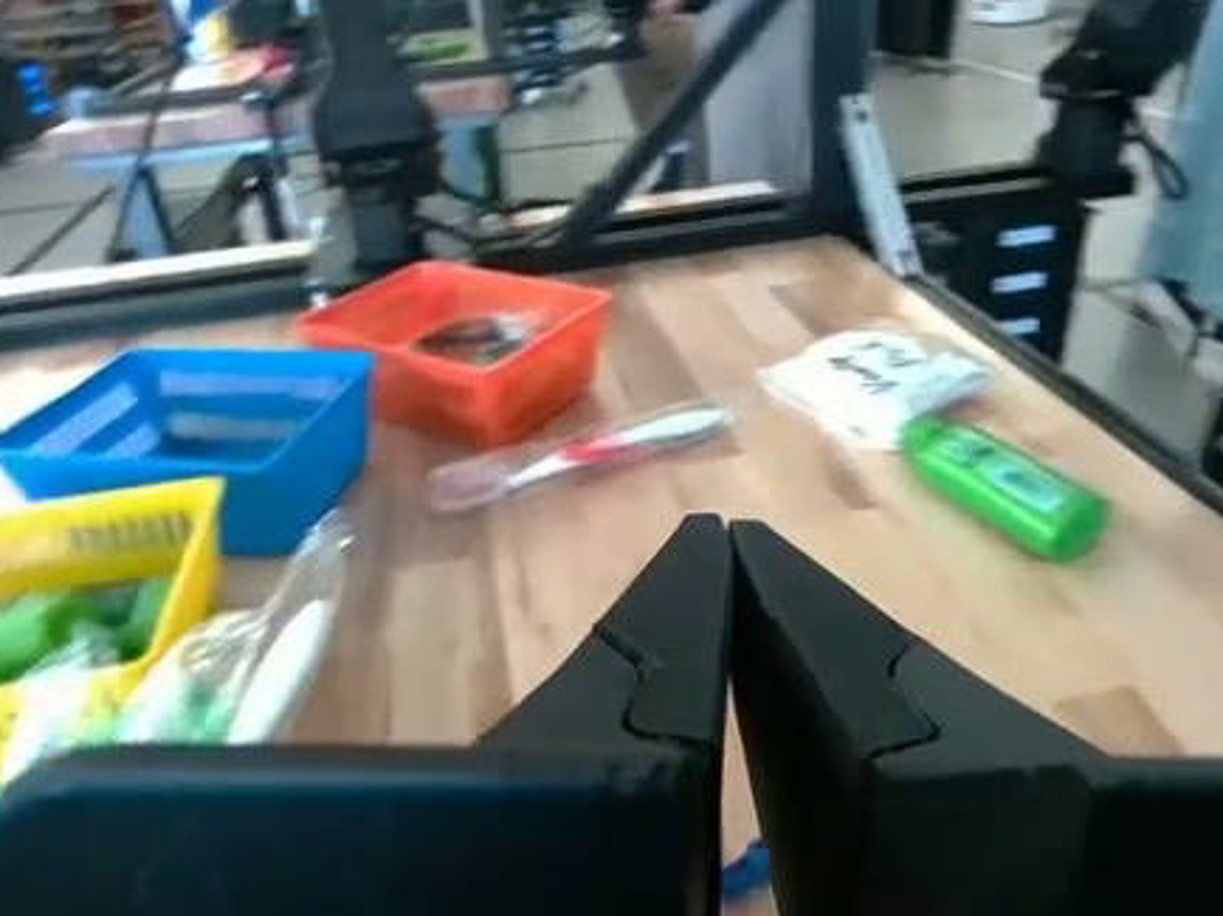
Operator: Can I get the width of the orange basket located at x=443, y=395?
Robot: Around 0.165 m
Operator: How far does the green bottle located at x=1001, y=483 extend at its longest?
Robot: Around 0.096 m
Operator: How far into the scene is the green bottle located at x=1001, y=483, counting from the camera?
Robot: Around 0.381 m
